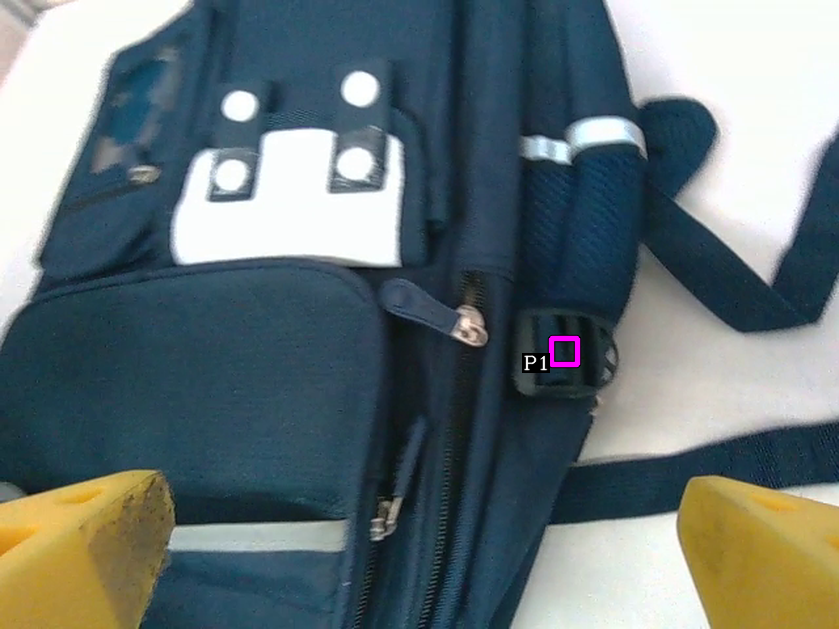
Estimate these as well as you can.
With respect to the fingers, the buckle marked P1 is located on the right.
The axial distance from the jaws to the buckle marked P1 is 3.6 inches.
